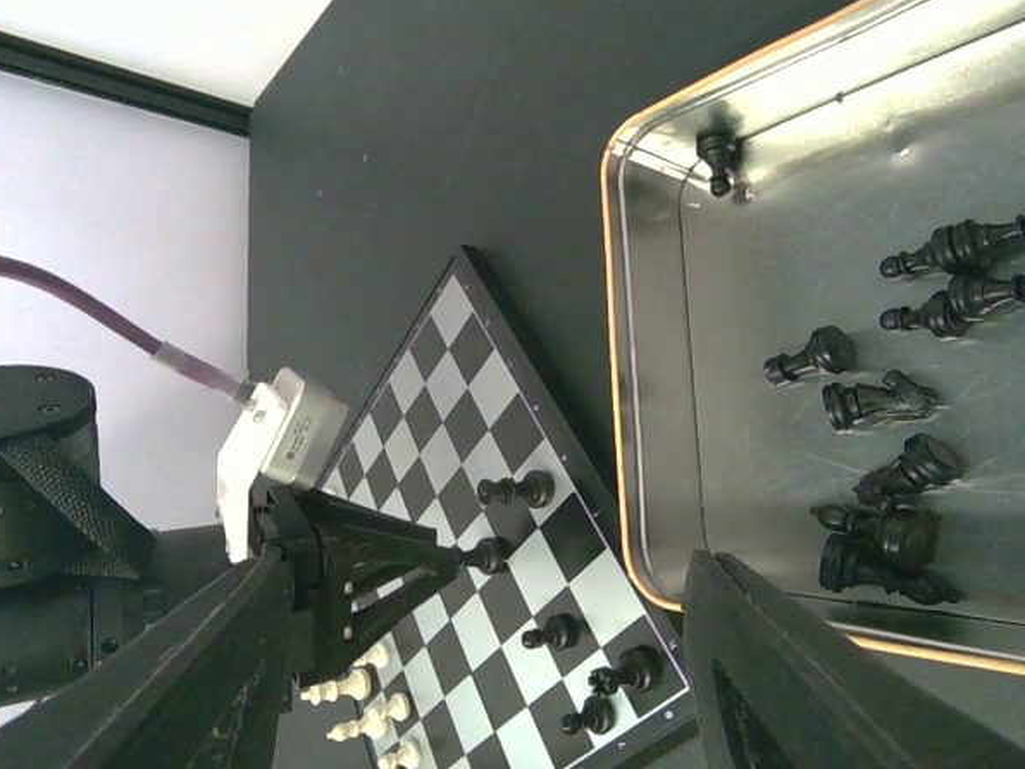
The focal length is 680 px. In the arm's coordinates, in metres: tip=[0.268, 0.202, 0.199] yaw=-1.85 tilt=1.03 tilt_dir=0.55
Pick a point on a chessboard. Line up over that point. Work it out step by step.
Chessboard: at (460, 414)
Spot straight below the gripper: (949, 521)
Error right in the picture ≈ -0.238 m
Error up in the picture ≈ 0.049 m
Picture right, in the arm's axes = (cos(yaw), sin(yaw)) = (cos(-1.85), sin(-1.85)) = (-0.276, -0.961)
Picture up, in the arm's axes = (-sin(yaw), cos(yaw)) = (0.961, -0.276)
Move = error right × picture right + error up × picture up = -0.238 × (-0.276, -0.961) + 0.049 × (0.961, -0.276) = (0.113, 0.215) m
Goal = tip + move = (0.268, 0.202) + (0.113, 0.215) = (0.381, 0.417) m
Length of the move = √(0.113² + 0.215²) = 0.243 m
Lined up already (within 0.02 m)? 0.243 ≥ 0.02, so no
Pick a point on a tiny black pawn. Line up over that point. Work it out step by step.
Tiny black pawn: at (598, 712)
Spot straight below the gripper: (949, 521)
Error right in the picture ≈ -0.134 m
Error up in the picture ≈ -0.086 m
Picture right, in the arm's axes = (cos(yaw), sin(yaw)) = (cos(-1.85), sin(-1.85)) = (-0.276, -0.961)
Picture up, in the arm's axes = (-sin(yaw), cos(yaw)) = (0.961, -0.276)
Move = error right × picture right + error up × picture up = -0.134 × (-0.276, -0.961) + (-0.086) × (0.961, -0.276) = (-0.046, 0.153) m
Goal = tip + move = (0.268, 0.202) + (-0.046, 0.153) = (0.222, 0.355) m
Length of the move = √((-0.046)² + 0.153²) = 0.160 m
Lined up already (within 0.02 m)? 0.160 ≥ 0.02, so no
